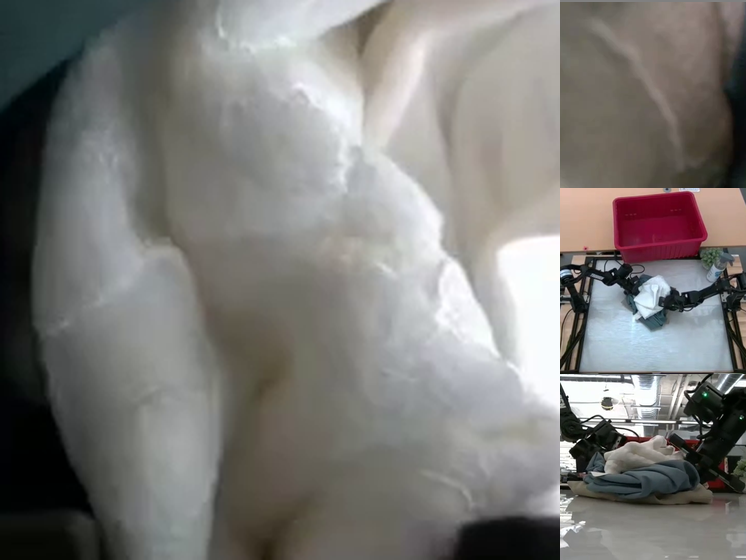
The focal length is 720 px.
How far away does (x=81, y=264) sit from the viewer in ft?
0.252

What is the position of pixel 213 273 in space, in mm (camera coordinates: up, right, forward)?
(1, -8, 82)

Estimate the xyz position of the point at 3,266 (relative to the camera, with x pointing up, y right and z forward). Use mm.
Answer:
(2, -33, 83)

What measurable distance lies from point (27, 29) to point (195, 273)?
0.033 meters

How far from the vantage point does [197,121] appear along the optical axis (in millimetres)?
83

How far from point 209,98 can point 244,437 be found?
39 mm

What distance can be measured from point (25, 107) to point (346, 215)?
4.0cm

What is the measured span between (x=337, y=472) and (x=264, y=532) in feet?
0.042

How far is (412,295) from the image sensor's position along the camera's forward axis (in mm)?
82

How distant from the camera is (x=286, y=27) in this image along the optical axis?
0.090 m

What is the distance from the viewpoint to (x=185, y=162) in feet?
0.271

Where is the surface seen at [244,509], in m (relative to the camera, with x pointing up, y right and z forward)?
(-0.025, -0.004, 0.079)

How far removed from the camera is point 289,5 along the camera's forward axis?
0.089 metres

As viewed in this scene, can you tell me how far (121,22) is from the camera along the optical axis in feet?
0.268

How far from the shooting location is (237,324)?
3.25 inches

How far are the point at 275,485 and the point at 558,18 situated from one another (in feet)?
0.267

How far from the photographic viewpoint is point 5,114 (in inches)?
3.18
